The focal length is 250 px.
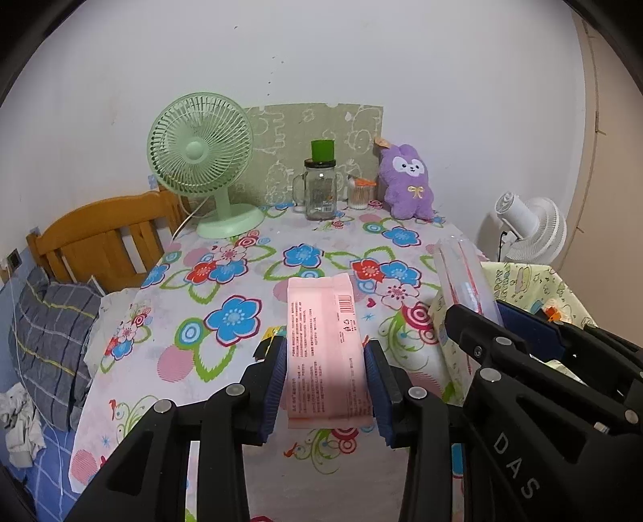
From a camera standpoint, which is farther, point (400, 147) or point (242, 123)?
point (400, 147)

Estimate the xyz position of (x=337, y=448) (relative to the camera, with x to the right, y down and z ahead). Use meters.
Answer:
(0.013, 0.157, 0.193)

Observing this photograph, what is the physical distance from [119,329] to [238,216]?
37.4 centimetres

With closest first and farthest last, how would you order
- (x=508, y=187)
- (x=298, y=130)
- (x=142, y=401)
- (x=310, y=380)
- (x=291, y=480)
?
(x=310, y=380)
(x=291, y=480)
(x=142, y=401)
(x=298, y=130)
(x=508, y=187)

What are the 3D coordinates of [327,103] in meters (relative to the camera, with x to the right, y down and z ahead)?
(0.010, -0.460, 0.525)

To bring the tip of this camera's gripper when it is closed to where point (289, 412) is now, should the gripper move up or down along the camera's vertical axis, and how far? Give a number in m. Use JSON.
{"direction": "down", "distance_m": 0.025}

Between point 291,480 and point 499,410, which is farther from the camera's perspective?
point 291,480

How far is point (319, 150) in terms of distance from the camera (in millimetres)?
486

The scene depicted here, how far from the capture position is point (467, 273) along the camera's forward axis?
13.0 cm

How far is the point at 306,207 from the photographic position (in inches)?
22.03

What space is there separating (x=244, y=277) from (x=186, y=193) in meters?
0.229

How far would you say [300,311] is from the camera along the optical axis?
0.133 meters

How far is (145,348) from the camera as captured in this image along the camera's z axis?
10.76 inches

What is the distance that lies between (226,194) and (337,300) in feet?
1.658

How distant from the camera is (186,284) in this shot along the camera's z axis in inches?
15.26

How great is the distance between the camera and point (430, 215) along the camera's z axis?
586 mm

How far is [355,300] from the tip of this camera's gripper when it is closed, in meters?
0.231

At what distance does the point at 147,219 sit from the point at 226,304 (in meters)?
0.511

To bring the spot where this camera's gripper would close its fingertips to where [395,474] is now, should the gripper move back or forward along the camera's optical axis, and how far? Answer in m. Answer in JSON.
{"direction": "forward", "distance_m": 0.036}

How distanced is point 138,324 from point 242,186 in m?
0.473

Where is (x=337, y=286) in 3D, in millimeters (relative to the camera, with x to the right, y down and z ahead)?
(8, 4, 144)

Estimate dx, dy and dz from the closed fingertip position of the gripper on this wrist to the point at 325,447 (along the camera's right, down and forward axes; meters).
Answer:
(0.002, 0.122, 0.063)

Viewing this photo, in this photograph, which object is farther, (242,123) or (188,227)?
(188,227)

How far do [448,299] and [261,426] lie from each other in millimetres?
124

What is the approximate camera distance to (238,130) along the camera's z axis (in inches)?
14.61

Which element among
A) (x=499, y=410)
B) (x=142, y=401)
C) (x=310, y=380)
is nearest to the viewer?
(x=499, y=410)

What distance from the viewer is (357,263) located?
17.03 inches
